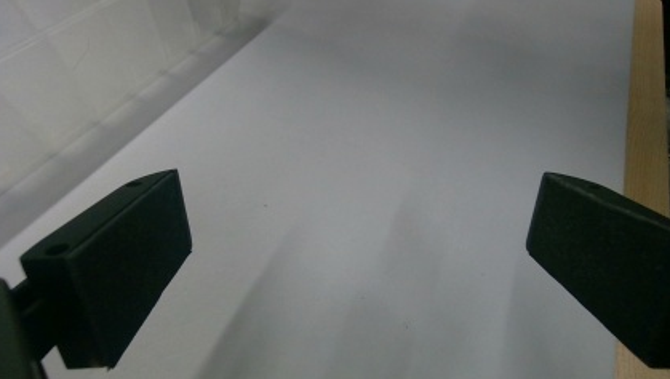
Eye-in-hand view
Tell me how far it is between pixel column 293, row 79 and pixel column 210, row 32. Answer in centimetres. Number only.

6.9

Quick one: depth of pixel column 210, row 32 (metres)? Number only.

0.224

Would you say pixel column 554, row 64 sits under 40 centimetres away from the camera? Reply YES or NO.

YES

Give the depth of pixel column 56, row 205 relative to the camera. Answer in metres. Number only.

0.148

